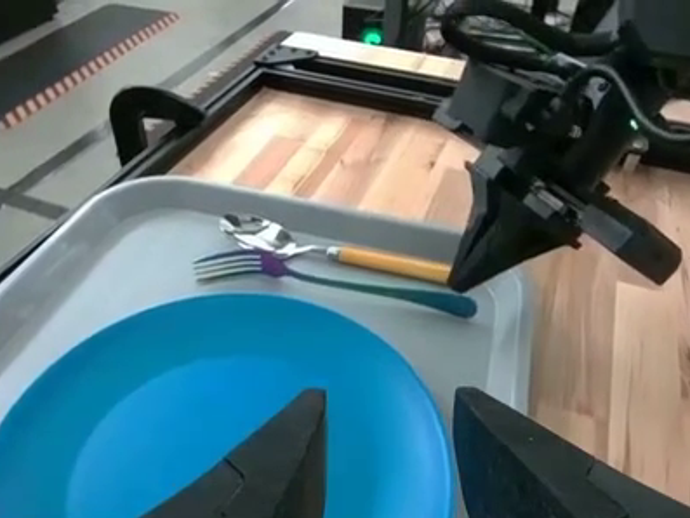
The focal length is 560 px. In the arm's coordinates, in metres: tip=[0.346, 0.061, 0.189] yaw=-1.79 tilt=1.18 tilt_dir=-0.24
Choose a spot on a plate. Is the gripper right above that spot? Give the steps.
Plate: at (155, 397)
Where the gripper would land: below the image
Error right in the image ~ -0.123 m
Error up in the image ~ 0.158 m
Image right, in the arm's axes = (cos(yaw), sin(yaw)) = (cos(-1.79), sin(-1.79)) = (-0.217, -0.976)
Image up, in the arm's axes = (-sin(yaw), cos(yaw)) = (0.976, -0.217)
Move = error right * image right + error up * image up = -0.123 * (-0.217, -0.976) + 0.158 * (0.976, -0.217) = (0.181, 0.086) m
Goal = tip + move = (0.346, 0.061) + (0.181, 0.086) = (0.527, 0.147) m
Length of the move = sqrt(0.181**2 + 0.086**2) = 0.200 m
Lined up (within 0.02 m)? 0.200 >= 0.02, so no
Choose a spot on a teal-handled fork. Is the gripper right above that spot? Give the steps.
Teal-handled fork: at (244, 261)
Where the gripper would land: below the image
Error right in the image ~ -0.085 m
Error up in the image ~ 0.289 m
Image right, in the arm's axes = (cos(yaw), sin(yaw)) = (cos(-1.79), sin(-1.79)) = (-0.217, -0.976)
Image up, in the arm's axes = (-sin(yaw), cos(yaw)) = (0.976, -0.217)
Move = error right * image right + error up * image up = -0.085 * (-0.217, -0.976) + 0.289 * (0.976, -0.217) = (0.301, 0.020) m
Goal = tip + move = (0.346, 0.061) + (0.301, 0.020) = (0.647, 0.081) m
Length of the move = sqrt(0.301**2 + 0.020**2) = 0.302 m
Lined up (within 0.02 m)? 0.302 >= 0.02, so no
